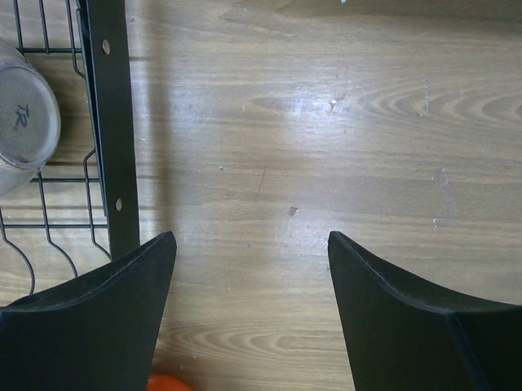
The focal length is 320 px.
> A card covers exactly one half of the image, left or right. Which half must it be if the part of the dish rack located at (99, 48) is hidden?
Left
> If this image were split down the middle into two tiles, which tile would hold the part of the speckled off-white bowl located at (29, 113), right or left?
Left
